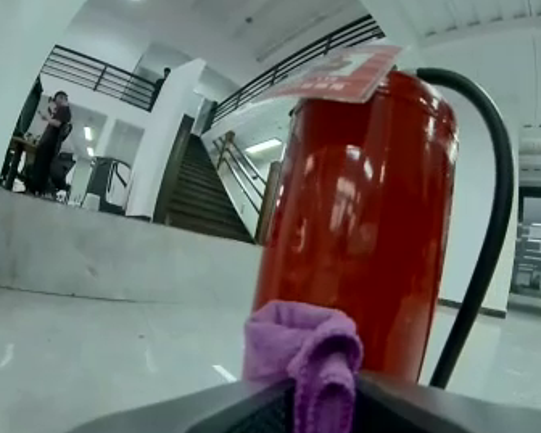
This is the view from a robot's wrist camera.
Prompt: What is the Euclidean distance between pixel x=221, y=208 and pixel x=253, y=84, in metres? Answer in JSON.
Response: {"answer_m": 3.27}

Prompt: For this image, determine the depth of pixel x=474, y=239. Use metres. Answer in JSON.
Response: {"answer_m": 2.23}

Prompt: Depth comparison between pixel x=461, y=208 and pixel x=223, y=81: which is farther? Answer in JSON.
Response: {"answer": "pixel x=223, y=81"}

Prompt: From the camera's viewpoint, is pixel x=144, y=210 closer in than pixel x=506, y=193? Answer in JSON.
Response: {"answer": false}

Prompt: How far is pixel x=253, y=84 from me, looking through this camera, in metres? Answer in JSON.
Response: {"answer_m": 5.27}

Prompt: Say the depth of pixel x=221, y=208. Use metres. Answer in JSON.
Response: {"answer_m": 3.64}

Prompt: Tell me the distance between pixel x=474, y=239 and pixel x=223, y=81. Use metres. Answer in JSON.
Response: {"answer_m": 7.50}

